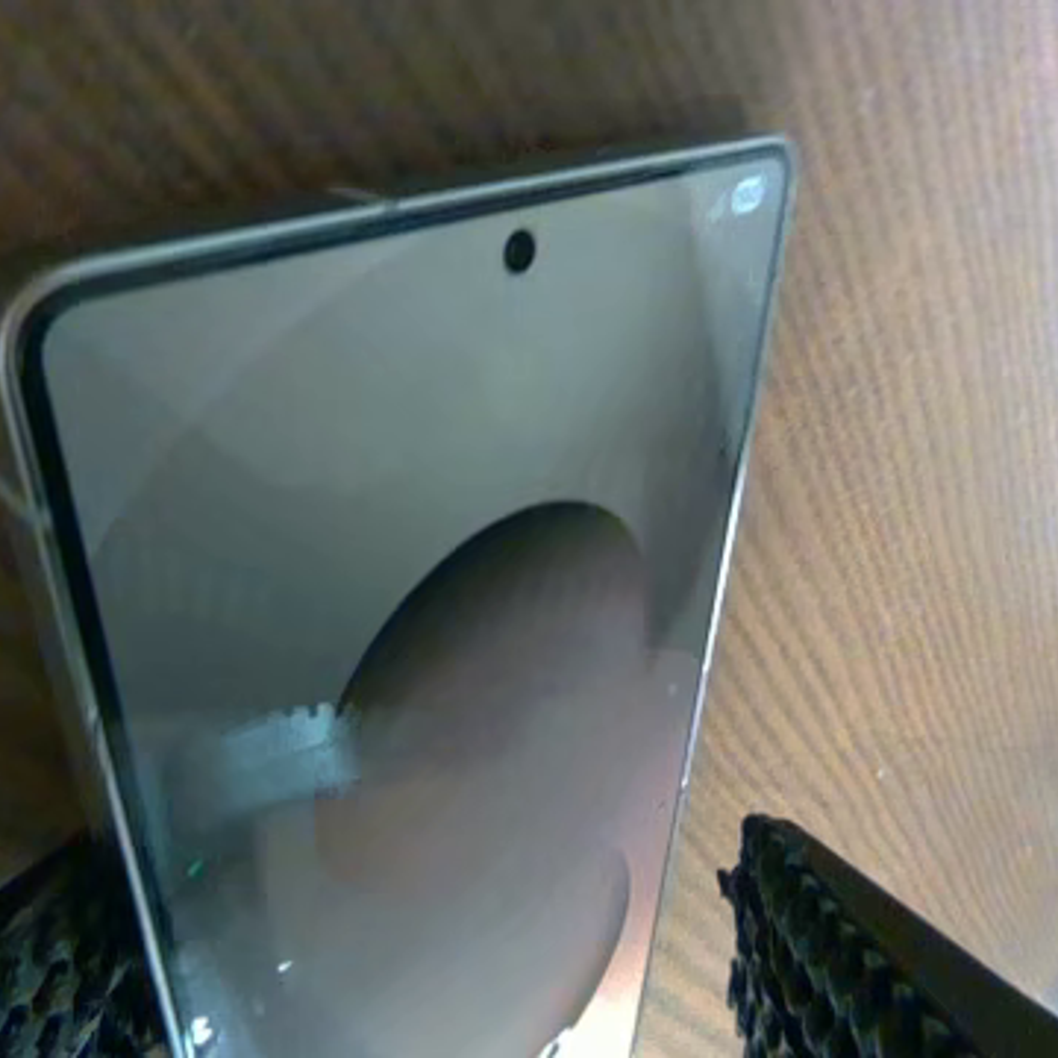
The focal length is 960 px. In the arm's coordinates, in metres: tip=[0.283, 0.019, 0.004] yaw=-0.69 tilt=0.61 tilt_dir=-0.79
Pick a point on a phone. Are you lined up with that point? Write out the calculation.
Phone: pixel (374, 412)
Spot straight below the gripper: (413, 820)
Offset right in the picture ≈ -0.003 m
Offset up in the picture ≈ 0.047 m
Picture right, in the arm's axes = (cos(yaw), sin(yaw)) = (cos(-0.69), sin(-0.69)) = (0.771, -0.637)
Picture up, in the arm's axes = (-sin(yaw), cos(yaw)) = (0.637, 0.771)
Move = offset right × picture right + offset up × picture up = -0.003 × (0.771, -0.637) + 0.047 × (0.637, 0.771) = (0.028, 0.038) m
Target = tip + move = (0.283, 0.019) + (0.028, 0.038) = (0.311, 0.057) m
Distance to move = √(0.028² + 0.038²) = 0.047 m
Lined up (within 0.02 m)? 0.047 ≥ 0.02, so no
